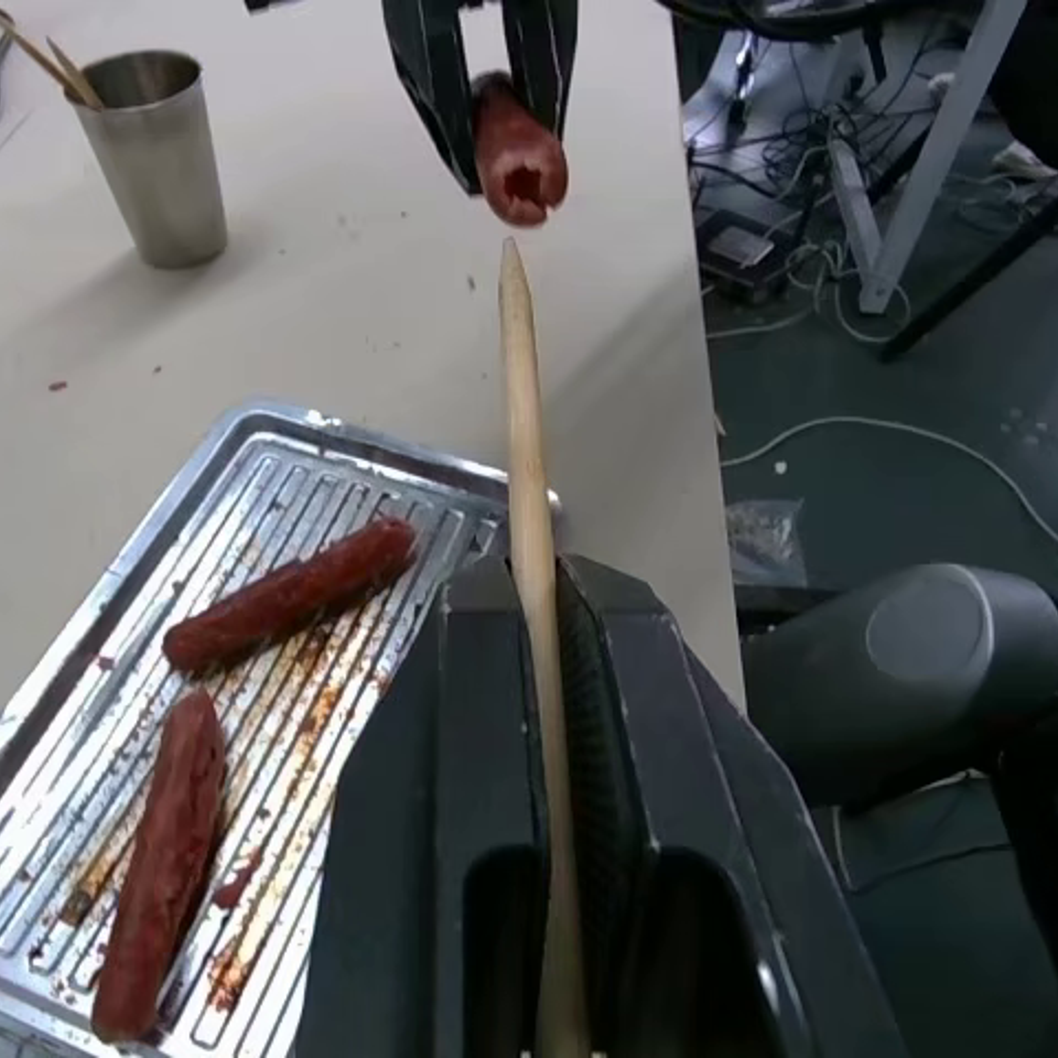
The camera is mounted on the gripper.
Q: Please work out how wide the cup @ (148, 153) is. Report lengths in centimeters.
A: About 5.0 centimeters.
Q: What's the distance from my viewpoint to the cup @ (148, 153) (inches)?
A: 15.3 inches or so.
